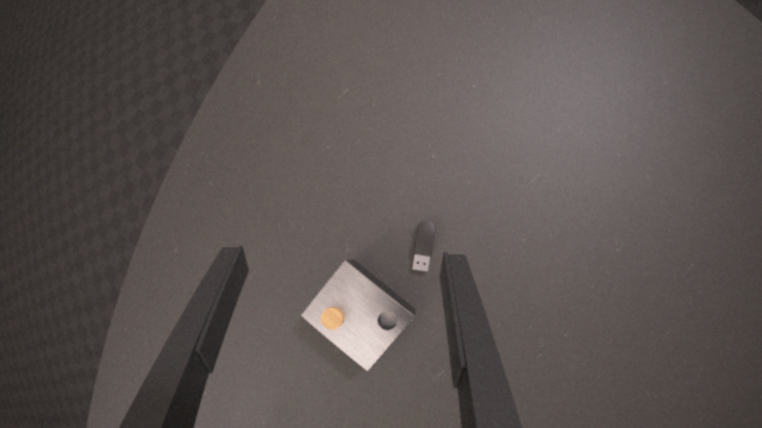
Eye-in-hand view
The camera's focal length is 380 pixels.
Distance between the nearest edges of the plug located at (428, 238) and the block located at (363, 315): 0.02 metres
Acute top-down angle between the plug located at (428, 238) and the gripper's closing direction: 82 deg
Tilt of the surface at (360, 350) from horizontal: 0 deg
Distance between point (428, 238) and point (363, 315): 0.08 metres
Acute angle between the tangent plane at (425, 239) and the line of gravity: 90 deg
